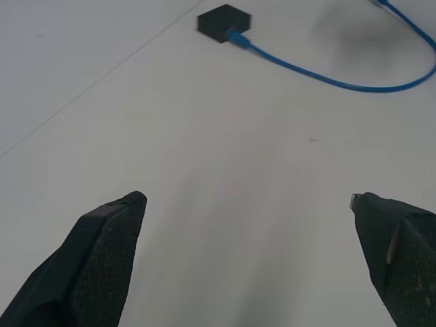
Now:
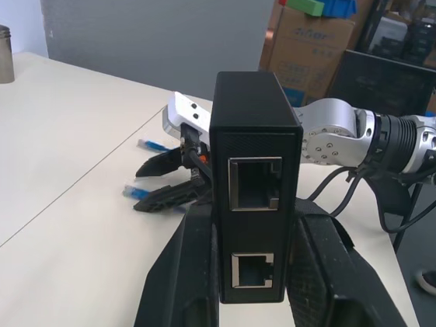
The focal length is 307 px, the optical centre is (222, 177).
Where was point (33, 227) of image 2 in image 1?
[149, 49]
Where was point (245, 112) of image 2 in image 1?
on the gripper
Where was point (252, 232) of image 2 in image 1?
moved
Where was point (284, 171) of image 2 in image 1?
moved
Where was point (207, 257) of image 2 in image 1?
on the gripper
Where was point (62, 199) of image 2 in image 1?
[170, 31]
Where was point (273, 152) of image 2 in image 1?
moved
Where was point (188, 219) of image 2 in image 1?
on the gripper
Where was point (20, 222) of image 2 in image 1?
[139, 45]
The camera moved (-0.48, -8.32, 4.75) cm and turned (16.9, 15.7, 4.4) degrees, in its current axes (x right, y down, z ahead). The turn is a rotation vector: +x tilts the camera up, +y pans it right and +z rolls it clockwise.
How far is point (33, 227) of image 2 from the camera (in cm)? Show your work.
Match in image 1: (149, 49)
Lens distortion: small
Without the rotation = (149, 49) rotated by (-16.9, -15.7, -4.4) degrees = (54, 148)
Shift in y = 148 - 227 = -79 px
Pixels from centre = 148 - 177 = -29 px
Depth = (focal length · move down - pixels from centre · move ahead) / shift = (307 · (-8.32) - (-29) · 4.75) / (-79) = (-2554.24 - (-137.75)) / (-79) = -2416.49 / (-79) = 30.6 cm
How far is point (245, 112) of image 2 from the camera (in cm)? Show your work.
Match in image 1: it moves with the camera, so can't triangulate
Depth by eye ≈ 7.7 cm
